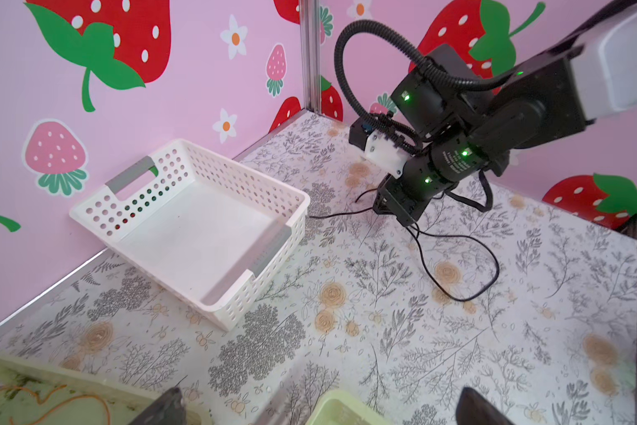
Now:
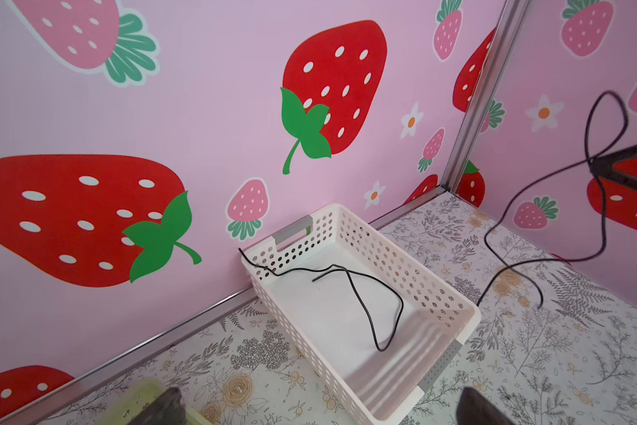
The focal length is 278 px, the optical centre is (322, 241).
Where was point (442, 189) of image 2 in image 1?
[306, 111]
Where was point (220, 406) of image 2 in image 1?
[79, 357]
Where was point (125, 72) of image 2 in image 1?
out of view
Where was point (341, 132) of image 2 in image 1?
[144, 55]
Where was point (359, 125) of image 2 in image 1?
[167, 46]
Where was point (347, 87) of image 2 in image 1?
[126, 0]
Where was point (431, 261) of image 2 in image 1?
[291, 175]
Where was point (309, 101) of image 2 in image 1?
[79, 19]
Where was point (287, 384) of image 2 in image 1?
[149, 317]
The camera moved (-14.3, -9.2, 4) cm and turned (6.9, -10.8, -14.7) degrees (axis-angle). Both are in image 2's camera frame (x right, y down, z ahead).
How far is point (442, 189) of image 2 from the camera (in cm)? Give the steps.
Same point in image 1: (306, 111)
Lens distortion: small, but non-square pixels can throw off triangulation
Depth: about 73.9 cm
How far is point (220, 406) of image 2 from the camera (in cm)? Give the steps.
Same point in image 1: (79, 357)
Lens distortion: small, but non-square pixels can throw off triangulation
Depth: about 36.3 cm
